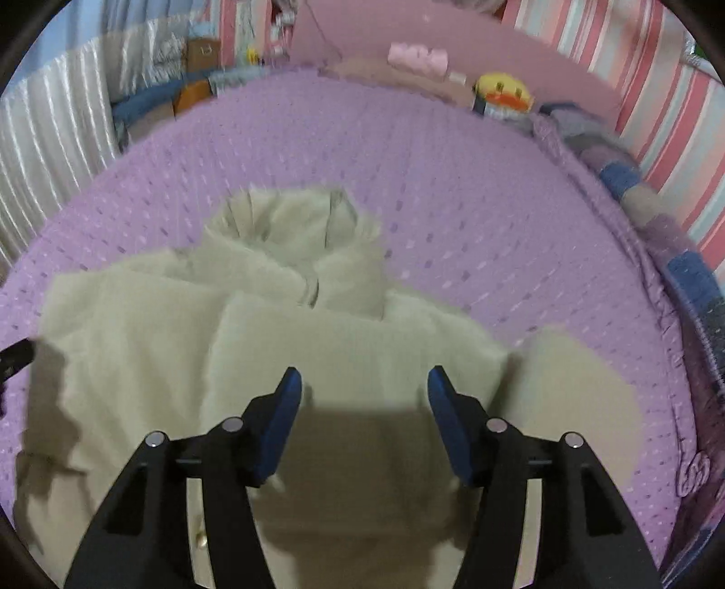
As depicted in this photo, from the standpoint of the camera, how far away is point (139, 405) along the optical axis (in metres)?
0.138

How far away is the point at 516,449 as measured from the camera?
0.064 m

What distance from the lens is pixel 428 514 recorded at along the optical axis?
134 millimetres

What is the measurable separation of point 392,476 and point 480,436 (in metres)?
0.096

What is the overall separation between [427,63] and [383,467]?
1455mm

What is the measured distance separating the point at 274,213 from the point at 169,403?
223 mm

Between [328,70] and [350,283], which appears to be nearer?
[350,283]

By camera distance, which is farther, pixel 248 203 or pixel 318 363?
pixel 248 203

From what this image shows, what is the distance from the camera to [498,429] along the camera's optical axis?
0.244 feet

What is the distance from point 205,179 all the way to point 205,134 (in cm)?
22.6

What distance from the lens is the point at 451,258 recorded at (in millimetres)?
369

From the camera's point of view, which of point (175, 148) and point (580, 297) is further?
point (175, 148)

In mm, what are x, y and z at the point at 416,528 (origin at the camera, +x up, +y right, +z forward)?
(-142, 33, 129)

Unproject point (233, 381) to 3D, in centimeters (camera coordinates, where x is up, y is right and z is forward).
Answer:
(-5.3, -8.4, 16.3)

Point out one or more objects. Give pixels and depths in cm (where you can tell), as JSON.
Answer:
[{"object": "patchwork quilt", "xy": [680, 253]}, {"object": "jacket", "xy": [272, 326], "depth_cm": 18.4}, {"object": "yellow duck toy", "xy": [503, 95], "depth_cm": 92.8}]

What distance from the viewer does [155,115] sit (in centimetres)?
97.5

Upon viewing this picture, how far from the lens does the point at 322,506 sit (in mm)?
130

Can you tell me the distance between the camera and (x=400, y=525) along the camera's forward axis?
0.425ft
